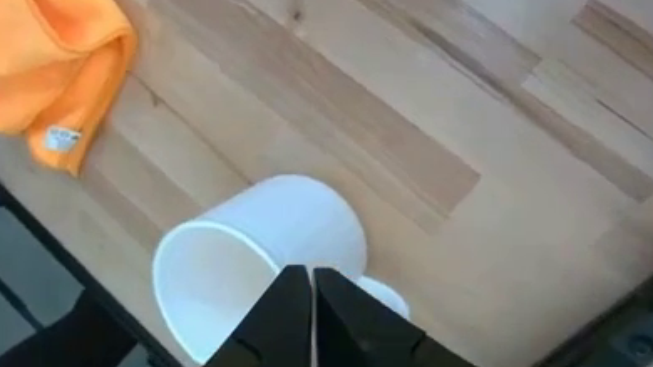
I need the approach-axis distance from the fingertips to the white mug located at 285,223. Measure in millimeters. 138
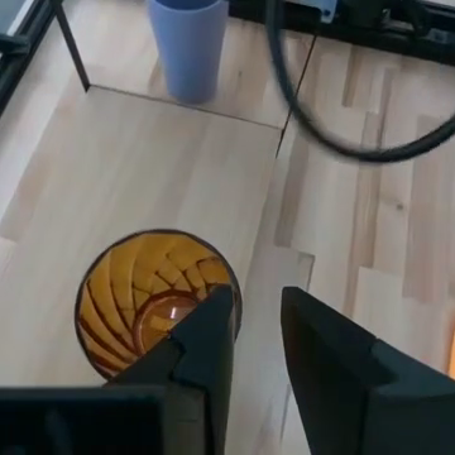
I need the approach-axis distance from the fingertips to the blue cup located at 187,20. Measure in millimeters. 294
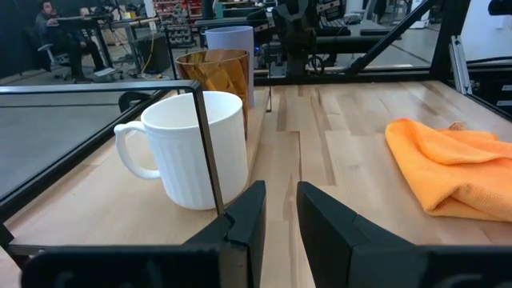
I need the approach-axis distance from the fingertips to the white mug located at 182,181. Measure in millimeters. 118
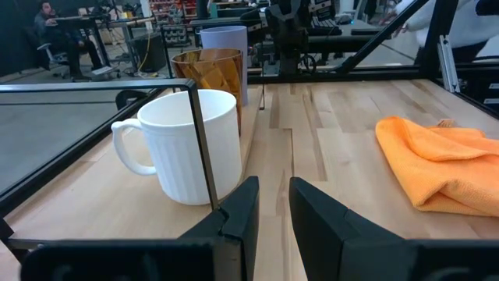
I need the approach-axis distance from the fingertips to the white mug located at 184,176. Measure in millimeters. 117
